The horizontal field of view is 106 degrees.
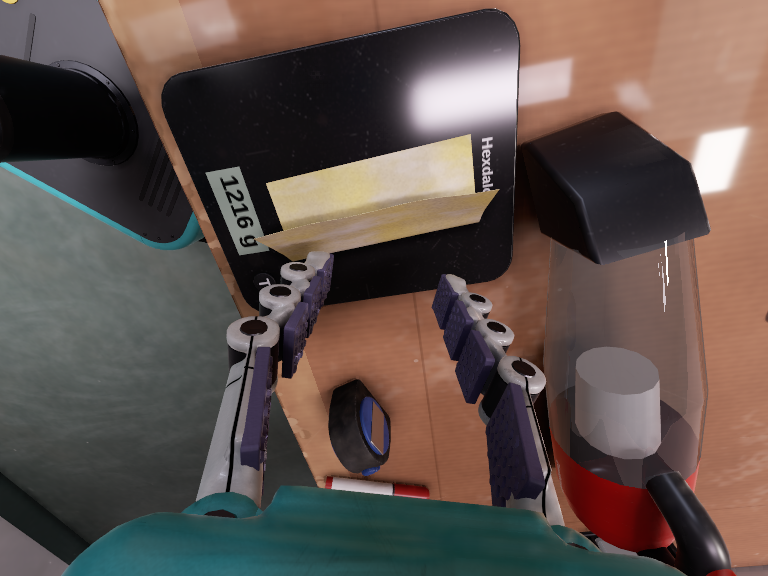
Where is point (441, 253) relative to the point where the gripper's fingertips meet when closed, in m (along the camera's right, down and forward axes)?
(0.043, -0.031, 0.074)

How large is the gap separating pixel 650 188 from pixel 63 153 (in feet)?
2.82

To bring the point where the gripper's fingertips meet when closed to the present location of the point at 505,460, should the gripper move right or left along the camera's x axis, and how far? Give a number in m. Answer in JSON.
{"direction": "right", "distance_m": 0.031}

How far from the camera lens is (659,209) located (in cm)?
15.4

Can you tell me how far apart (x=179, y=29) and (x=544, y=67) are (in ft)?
0.75

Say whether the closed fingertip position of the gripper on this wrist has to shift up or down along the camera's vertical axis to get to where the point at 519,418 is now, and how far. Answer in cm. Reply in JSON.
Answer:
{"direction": "down", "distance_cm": 3.1}

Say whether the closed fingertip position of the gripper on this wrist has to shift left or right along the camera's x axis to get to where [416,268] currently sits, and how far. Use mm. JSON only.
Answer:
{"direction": "right", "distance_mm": 25}

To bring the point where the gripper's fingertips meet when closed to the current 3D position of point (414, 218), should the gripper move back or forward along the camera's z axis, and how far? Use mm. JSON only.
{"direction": "forward", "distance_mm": 37}

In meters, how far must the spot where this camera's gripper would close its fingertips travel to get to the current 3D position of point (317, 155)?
0.11

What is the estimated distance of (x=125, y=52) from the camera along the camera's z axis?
182 millimetres

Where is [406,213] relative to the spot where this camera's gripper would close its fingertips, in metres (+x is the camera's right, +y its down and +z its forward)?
(0.013, -0.049, 0.026)

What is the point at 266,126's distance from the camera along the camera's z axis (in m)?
0.18

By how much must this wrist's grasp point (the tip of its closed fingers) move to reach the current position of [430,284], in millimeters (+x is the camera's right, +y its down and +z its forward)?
(37, -7, 86)

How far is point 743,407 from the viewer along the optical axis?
327mm

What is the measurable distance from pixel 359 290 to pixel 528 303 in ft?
0.51

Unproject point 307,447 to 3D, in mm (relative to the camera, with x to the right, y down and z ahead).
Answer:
(-93, 194, 354)

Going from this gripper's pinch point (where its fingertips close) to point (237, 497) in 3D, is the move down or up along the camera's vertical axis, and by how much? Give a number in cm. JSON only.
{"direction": "down", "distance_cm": 3.1}

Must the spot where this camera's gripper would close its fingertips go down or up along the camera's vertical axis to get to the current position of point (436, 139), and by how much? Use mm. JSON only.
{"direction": "up", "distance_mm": 100}

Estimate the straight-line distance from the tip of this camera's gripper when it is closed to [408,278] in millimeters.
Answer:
87

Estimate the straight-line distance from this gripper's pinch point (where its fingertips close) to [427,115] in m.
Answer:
0.12
